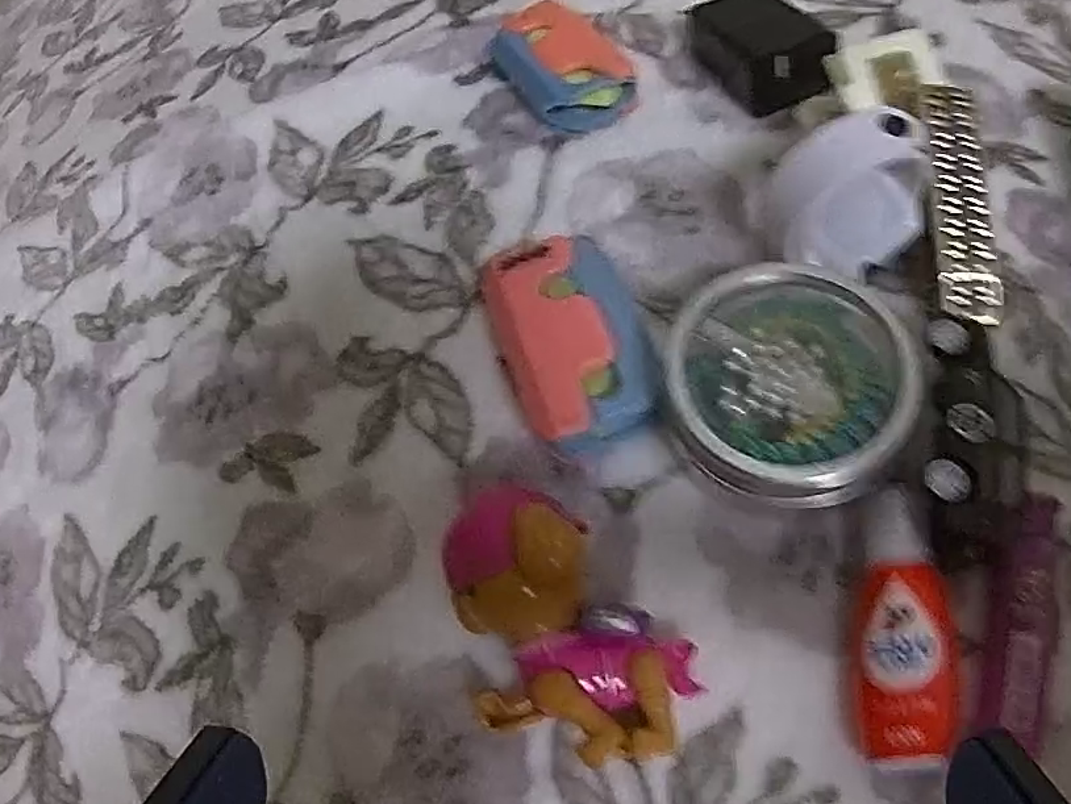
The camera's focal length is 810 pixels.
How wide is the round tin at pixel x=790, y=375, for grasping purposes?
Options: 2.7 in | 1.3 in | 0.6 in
2.7 in
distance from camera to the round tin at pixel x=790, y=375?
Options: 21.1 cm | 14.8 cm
21.1 cm
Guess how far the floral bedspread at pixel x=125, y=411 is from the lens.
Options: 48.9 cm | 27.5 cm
27.5 cm
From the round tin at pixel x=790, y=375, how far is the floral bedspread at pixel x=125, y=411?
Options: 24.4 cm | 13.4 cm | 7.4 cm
24.4 cm
